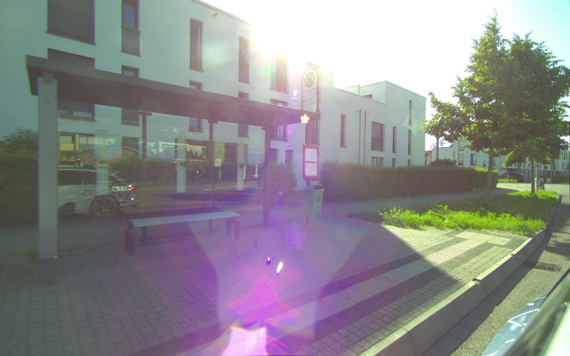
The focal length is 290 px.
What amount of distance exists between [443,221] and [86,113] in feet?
42.8

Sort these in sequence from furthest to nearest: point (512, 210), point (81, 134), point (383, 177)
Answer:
1. point (383, 177)
2. point (81, 134)
3. point (512, 210)

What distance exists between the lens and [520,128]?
10060 millimetres

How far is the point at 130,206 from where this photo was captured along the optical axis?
7386 mm

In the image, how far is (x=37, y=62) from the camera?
2944 mm

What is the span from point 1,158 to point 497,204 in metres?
15.2

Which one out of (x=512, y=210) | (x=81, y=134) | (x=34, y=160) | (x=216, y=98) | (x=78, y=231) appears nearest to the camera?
(x=216, y=98)

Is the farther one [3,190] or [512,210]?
[512,210]

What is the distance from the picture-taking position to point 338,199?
1300cm

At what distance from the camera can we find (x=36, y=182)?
629 cm

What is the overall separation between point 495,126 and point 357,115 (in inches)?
476

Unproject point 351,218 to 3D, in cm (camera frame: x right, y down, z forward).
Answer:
(189, 114, 787)

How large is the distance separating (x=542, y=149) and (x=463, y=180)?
178 inches

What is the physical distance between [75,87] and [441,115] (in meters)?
12.8

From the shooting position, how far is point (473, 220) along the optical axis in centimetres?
764

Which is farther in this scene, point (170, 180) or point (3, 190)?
point (170, 180)

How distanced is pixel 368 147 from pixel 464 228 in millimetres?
17621

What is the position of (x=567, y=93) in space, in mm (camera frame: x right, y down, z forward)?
(10225, -2789, 10511)

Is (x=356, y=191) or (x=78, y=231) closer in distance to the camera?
(x=78, y=231)

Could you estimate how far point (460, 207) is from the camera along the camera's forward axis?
10.7m

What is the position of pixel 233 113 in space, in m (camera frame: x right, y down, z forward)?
(-0.86, -1.06, 5.28)

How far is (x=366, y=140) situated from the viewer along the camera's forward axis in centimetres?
2380

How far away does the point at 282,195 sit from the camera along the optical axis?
10660mm
